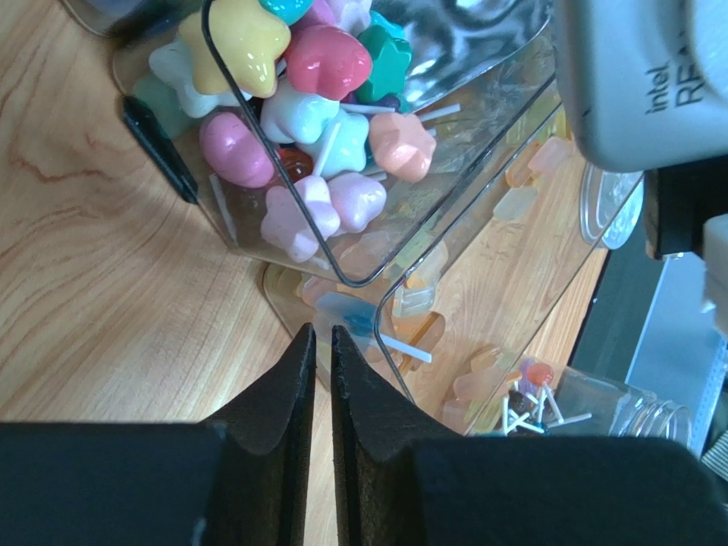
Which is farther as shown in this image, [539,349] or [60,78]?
[539,349]

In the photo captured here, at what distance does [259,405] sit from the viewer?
8.6 centimetres

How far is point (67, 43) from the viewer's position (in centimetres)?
12.6

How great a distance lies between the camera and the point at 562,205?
342 mm

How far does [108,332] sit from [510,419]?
8.32 inches

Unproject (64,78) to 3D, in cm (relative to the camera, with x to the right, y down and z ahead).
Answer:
(-8.1, -5.3, 12.7)

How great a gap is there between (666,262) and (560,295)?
0.217 meters

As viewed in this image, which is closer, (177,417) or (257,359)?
(177,417)

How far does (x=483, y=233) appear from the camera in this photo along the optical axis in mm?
280

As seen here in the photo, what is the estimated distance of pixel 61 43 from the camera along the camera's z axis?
0.125 m

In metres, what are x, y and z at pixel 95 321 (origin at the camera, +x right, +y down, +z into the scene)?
(-0.081, 0.015, 0.142)

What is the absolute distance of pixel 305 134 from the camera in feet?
0.449

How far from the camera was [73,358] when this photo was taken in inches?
5.48

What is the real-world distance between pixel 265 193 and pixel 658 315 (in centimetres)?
50.0

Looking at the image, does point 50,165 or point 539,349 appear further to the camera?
point 539,349

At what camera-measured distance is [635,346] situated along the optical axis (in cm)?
48.0

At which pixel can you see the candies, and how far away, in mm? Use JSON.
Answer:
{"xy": [290, 92], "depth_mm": 134}

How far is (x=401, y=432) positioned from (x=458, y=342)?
0.212 metres
